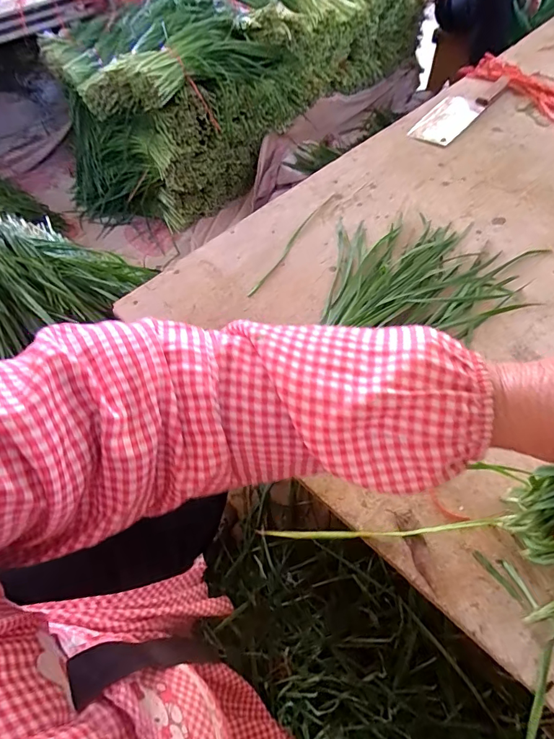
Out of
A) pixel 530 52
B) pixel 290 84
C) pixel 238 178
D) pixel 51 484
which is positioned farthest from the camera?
pixel 238 178

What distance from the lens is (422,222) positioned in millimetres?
667

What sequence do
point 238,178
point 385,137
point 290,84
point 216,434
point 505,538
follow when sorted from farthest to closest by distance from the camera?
point 238,178 → point 290,84 → point 385,137 → point 505,538 → point 216,434

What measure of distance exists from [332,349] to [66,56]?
167.9cm

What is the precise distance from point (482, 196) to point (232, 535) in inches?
28.77

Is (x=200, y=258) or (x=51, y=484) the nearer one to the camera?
(x=51, y=484)

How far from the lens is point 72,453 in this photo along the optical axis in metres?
0.192

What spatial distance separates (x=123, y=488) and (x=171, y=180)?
1.178 meters

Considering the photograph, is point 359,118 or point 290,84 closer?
point 290,84

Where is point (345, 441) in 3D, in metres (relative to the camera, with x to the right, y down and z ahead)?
(0.032, 0.033, 0.197)

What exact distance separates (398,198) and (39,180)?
140.3cm

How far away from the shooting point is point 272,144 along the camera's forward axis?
4.365 feet

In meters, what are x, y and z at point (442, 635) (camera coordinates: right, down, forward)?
(0.251, 0.404, 0.644)

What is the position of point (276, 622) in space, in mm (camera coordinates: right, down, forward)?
(0, 375, 628)

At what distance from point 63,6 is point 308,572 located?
1.796 meters

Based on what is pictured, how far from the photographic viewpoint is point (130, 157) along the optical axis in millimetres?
1244

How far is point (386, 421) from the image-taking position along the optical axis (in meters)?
0.196

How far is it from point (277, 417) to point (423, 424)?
6.9cm

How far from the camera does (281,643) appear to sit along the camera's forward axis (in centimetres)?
60.5

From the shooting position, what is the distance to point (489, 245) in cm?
63.6

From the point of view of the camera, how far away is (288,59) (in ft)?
3.896

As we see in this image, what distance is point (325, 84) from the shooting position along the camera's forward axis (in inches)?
51.41

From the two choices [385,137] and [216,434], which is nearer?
[216,434]
